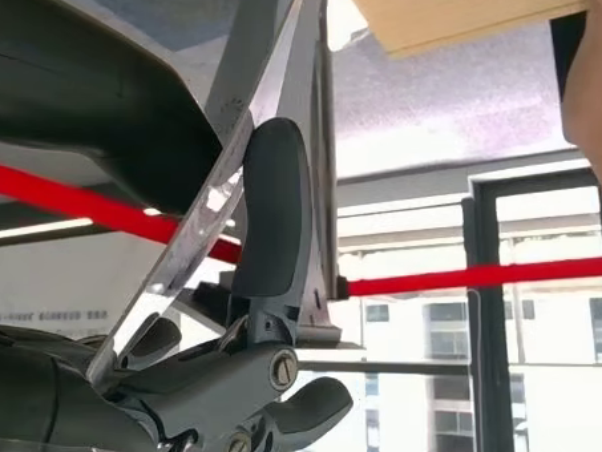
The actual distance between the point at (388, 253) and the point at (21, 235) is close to 8.2 feet.
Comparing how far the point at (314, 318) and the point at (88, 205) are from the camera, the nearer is the point at (88, 205).
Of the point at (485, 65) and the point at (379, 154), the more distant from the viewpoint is the point at (379, 154).
